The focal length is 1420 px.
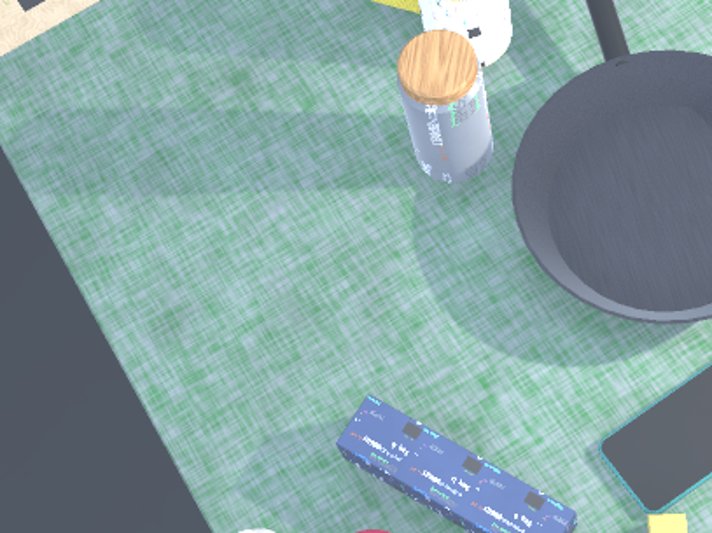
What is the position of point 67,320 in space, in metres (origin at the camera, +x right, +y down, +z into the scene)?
(-0.390, 0.074, 1.938)

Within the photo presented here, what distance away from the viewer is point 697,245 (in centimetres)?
111.6

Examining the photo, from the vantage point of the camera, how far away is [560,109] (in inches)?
45.40

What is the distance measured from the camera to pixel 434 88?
106.0cm

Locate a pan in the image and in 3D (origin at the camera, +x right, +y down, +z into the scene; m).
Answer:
[662, 172], at (0.249, -0.077, 1.148)

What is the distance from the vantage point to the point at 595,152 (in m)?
1.165

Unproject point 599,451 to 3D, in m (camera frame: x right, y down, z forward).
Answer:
(0.183, 0.140, 1.058)

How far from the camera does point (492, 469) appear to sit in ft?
3.380

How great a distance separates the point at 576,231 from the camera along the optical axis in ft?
3.736

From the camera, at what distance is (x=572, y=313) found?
3.656ft

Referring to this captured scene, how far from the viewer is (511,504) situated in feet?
3.337

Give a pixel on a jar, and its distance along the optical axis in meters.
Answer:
(445, 105), 1.071 meters
